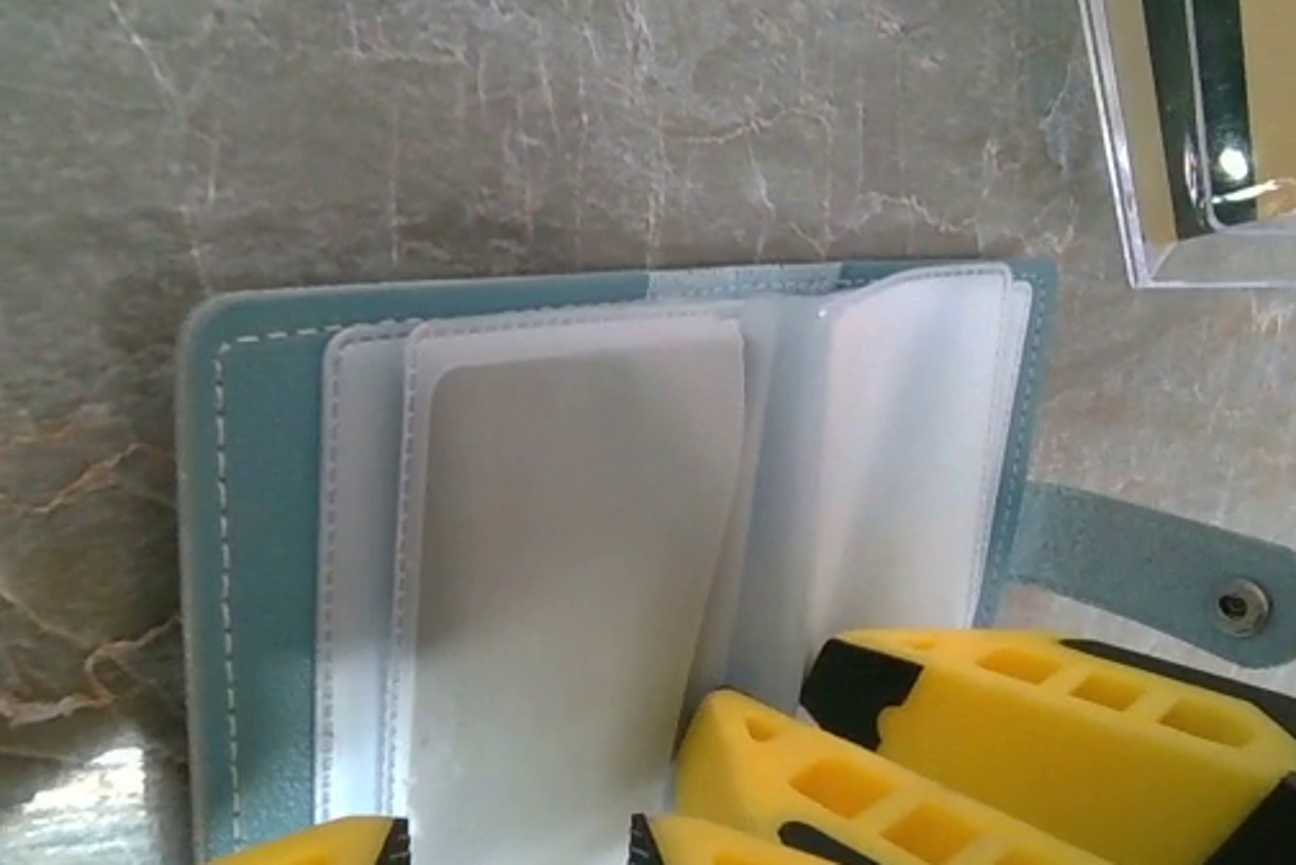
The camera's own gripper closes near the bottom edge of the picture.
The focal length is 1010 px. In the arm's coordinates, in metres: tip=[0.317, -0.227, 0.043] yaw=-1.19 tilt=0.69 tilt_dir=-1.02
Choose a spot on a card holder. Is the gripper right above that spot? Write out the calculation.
Card holder: at (250, 614)
Where the gripper would land: (377, 743)
Offset right in the image ≈ -0.012 m
Offset up in the image ≈ 0.019 m
Image right, in the arm's axes = (cos(yaw), sin(yaw)) = (cos(-1.19), sin(-1.19)) = (0.372, -0.928)
Image up, in the arm's axes = (-sin(yaw), cos(yaw)) = (0.928, 0.372)
Move = offset right × image right + offset up × image up = -0.012 × (0.372, -0.928) + 0.019 × (0.928, 0.372) = (0.013, 0.018) m
Goal = tip + move = (0.317, -0.227) + (0.013, 0.018) = (0.330, -0.209) m
Length of the move = √(0.013² + 0.018²) = 0.022 m
Lined up (within 0.02 m)? 0.022 ≥ 0.02, so no
